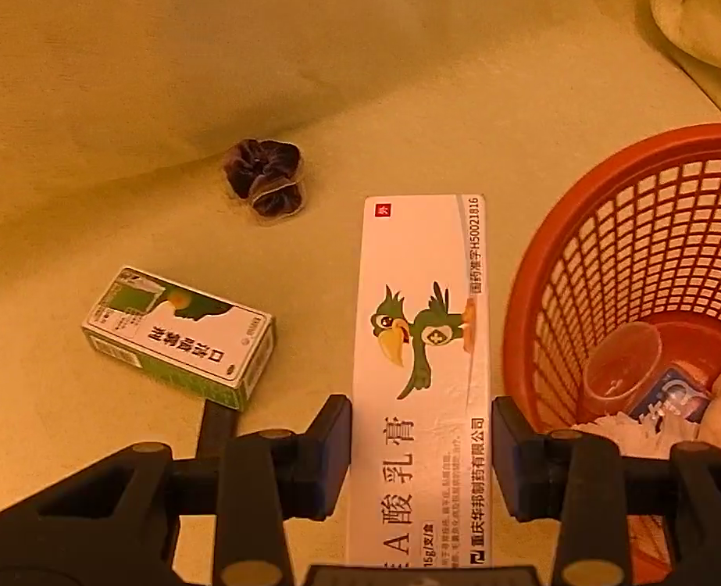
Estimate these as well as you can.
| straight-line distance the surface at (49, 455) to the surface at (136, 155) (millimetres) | 212 |
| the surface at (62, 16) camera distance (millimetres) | 256 |
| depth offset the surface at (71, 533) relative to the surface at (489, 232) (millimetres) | -361 |
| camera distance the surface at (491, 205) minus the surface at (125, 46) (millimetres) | 141 |
